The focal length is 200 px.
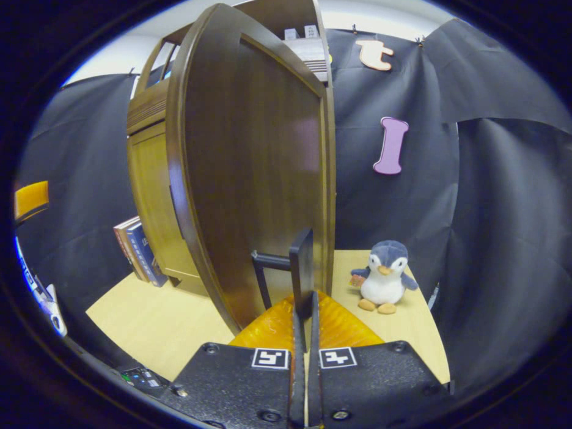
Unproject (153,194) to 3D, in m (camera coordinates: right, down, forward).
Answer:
(-0.380, -0.065, 0.459)

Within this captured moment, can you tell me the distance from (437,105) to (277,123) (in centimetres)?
104.3

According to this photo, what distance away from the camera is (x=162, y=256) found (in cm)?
55.9

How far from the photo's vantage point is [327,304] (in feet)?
0.39

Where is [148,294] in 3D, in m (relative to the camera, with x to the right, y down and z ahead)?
(-0.560, 0.353, 0.572)

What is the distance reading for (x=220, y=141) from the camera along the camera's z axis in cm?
10.6

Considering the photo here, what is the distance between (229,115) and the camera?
4.20 inches

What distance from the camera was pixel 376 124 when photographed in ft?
2.41

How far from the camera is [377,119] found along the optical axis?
0.72 meters

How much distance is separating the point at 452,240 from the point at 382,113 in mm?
812

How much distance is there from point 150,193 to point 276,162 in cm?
47.9

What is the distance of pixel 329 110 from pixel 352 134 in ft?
1.87

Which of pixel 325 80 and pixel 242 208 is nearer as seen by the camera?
pixel 242 208

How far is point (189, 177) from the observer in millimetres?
90

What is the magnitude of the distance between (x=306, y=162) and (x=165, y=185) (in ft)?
1.28

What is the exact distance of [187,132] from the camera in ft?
0.27

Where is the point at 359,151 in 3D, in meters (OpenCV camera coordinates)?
(0.324, -0.328, 0.795)

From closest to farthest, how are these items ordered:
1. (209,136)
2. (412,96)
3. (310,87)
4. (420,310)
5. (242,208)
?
(209,136) < (242,208) < (310,87) < (420,310) < (412,96)

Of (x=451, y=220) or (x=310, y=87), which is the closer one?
(x=310, y=87)

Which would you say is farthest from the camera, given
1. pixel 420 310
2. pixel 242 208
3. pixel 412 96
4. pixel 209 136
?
pixel 412 96

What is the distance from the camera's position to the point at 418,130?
697 mm

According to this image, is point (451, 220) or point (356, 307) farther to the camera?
point (451, 220)

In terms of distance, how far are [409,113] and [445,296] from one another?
109.9 centimetres
